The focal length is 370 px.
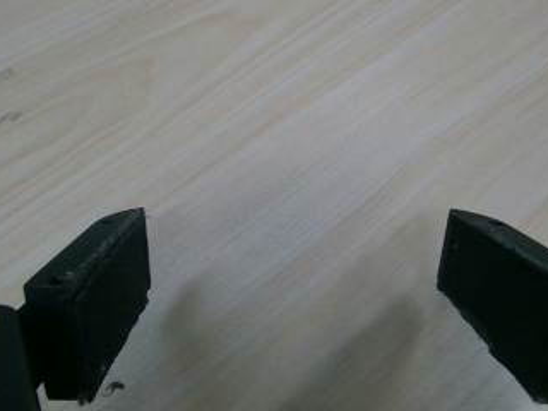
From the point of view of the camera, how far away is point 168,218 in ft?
0.41

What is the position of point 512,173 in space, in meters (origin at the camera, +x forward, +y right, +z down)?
(0.131, 0.083, -0.011)

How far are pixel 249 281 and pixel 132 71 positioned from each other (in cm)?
10.6

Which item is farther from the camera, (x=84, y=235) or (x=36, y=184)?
(x=36, y=184)

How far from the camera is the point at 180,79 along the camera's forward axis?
154 millimetres

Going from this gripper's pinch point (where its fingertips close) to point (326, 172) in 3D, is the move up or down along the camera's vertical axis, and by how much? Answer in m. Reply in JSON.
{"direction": "up", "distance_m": 0.018}

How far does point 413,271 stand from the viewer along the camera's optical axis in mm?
116

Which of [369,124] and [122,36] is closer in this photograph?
[369,124]

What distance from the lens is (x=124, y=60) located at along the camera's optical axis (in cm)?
16.0

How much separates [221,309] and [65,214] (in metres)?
0.07

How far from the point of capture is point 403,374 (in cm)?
10.3

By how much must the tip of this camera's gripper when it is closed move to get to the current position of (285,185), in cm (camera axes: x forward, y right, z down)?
(1.7, -0.3, -1.3)

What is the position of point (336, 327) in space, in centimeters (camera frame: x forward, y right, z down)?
(10.8, 1.8, 3.6)

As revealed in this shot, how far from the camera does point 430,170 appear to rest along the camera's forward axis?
13.2 cm

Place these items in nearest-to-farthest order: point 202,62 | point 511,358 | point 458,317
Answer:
1. point 511,358
2. point 458,317
3. point 202,62

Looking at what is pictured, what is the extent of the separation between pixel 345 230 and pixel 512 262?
0.176ft

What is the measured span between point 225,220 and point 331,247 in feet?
0.12

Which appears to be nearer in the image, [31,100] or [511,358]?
[511,358]

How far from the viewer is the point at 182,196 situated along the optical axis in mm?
129

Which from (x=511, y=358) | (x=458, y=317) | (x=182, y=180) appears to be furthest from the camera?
(x=182, y=180)

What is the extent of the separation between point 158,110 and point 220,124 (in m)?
0.03

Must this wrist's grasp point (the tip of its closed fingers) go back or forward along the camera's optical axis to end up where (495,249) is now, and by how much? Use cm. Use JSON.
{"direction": "back", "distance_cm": 3.5}

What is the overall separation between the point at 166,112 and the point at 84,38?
64 millimetres

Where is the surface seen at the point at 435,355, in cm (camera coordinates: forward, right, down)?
(10.5, 4.5, 4.2)

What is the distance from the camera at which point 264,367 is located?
104mm

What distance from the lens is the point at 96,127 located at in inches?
5.65

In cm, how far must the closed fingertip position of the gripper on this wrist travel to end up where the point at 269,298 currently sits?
2.3
